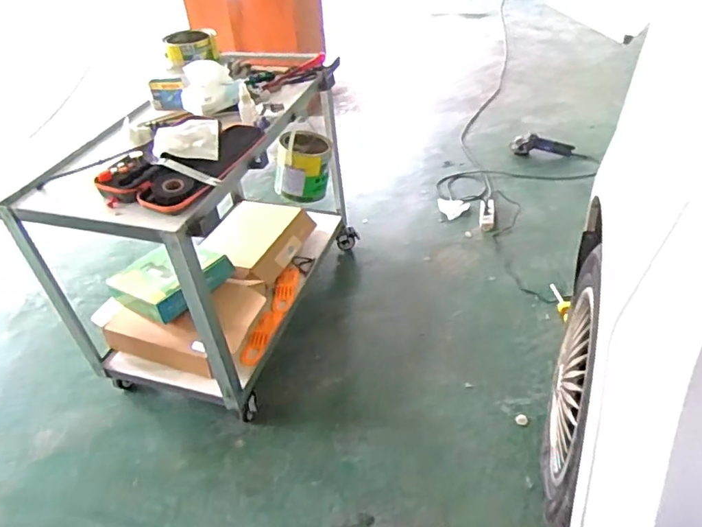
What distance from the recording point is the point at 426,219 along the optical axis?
223.0cm

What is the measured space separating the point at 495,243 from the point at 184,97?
1254 mm

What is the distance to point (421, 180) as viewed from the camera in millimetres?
2475

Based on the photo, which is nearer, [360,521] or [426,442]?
[360,521]

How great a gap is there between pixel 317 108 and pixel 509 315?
3.146 ft

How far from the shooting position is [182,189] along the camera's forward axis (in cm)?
118.2

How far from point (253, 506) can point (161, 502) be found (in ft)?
0.799

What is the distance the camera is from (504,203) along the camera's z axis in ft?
7.137

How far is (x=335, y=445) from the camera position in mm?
1523

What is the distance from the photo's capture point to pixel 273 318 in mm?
1715

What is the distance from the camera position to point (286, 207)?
2.100 meters

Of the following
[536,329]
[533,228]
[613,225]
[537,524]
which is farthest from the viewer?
[533,228]

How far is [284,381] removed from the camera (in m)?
1.645

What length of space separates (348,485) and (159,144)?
0.991m

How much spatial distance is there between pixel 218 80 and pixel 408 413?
109.9 cm

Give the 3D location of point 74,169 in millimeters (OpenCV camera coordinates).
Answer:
(-691, -234, 1333)

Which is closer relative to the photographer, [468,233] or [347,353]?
[347,353]

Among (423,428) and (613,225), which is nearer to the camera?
(613,225)

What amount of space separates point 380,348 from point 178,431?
0.699 metres

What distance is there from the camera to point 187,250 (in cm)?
113.1

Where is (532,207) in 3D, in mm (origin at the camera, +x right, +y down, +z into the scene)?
(713, -220, 2113)

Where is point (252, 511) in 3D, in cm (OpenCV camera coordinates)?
(-25.3, 63.6, 137.4)

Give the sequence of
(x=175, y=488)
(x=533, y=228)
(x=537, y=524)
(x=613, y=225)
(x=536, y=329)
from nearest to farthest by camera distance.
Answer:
1. (x=613, y=225)
2. (x=537, y=524)
3. (x=175, y=488)
4. (x=536, y=329)
5. (x=533, y=228)
